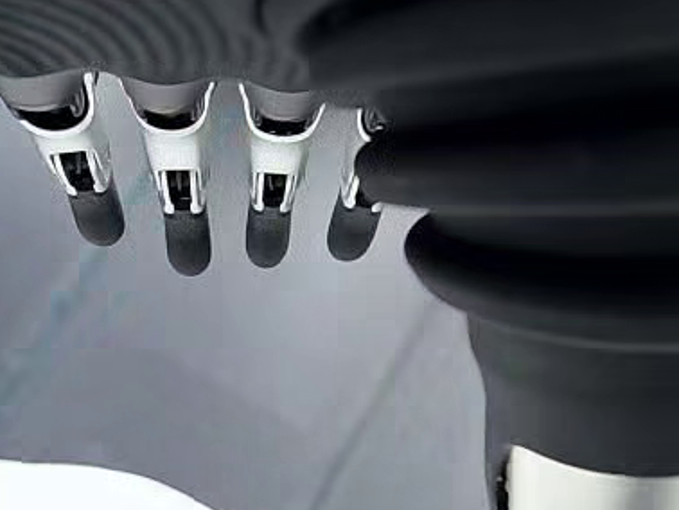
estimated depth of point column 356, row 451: 96.9 centimeters.
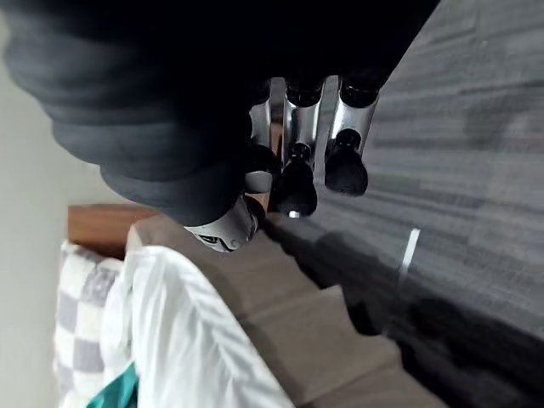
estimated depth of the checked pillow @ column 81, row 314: 95.2 centimeters.
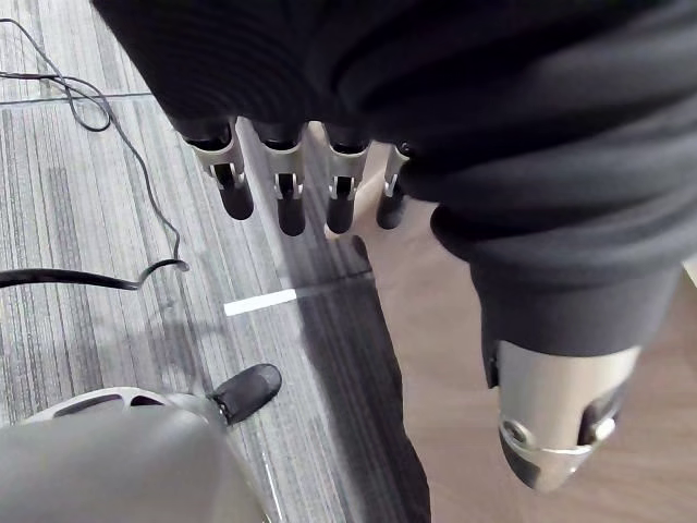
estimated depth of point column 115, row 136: 68.7 centimeters.
